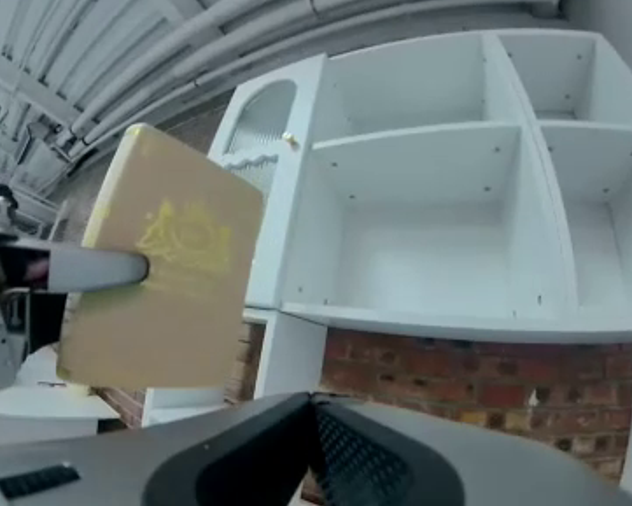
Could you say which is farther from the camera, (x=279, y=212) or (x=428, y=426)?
(x=279, y=212)

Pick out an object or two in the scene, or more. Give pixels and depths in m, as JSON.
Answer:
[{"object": "book", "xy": [160, 284], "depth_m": 0.209}]

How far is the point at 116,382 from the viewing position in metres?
0.17

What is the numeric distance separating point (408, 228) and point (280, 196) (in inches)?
13.06

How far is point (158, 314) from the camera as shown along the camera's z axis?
207 mm

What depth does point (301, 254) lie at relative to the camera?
1.578 ft

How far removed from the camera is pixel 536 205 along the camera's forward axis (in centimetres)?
33.3

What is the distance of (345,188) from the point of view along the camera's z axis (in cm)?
62.2

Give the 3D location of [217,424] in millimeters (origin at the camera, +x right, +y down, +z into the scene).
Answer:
(-33, 57, 75)

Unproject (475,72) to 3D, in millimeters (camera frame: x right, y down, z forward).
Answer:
(405, -462, 546)

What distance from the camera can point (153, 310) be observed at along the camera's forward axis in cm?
20.4

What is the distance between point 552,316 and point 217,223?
419mm

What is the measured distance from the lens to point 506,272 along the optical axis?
1.621 feet

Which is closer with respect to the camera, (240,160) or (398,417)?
(398,417)

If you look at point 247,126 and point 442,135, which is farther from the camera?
point 247,126

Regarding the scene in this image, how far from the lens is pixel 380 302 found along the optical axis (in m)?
0.59

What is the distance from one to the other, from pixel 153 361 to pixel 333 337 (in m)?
0.53

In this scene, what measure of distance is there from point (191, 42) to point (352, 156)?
1.61 m
